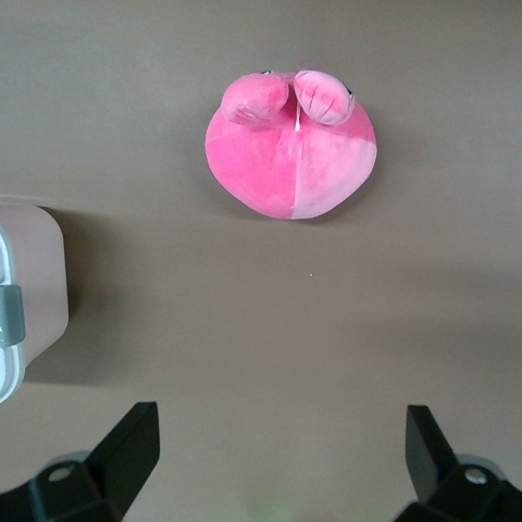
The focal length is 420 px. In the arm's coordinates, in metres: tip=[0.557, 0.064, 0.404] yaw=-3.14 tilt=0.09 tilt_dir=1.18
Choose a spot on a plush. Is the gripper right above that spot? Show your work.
Plush: pixel (291, 146)
Where the gripper would land: (314, 247)
Gap right in the image ≈ -0.016 m
Gap up in the image ≈ 0.120 m
Image right, in the arm's axes = (cos(yaw), sin(yaw)) = (cos(-3.14), sin(-3.14)) = (-1.000, -0.002)
Image up, in the arm's axes = (-sin(yaw), cos(yaw)) = (0.002, -1.000)
Move = gap right * image right + gap up * image up = -0.016 * (-1.000, -0.002) + 0.120 * (0.002, -1.000) = (0.016, -0.120) m
New position = tip + move = (0.557, 0.064) + (0.016, -0.120) = (0.573, -0.056) m
Distance to move = sqrt(0.016^2 + (-0.120)^2) = 0.121 m
Lined up (within 0.02 m)? 0.121 >= 0.02, so no
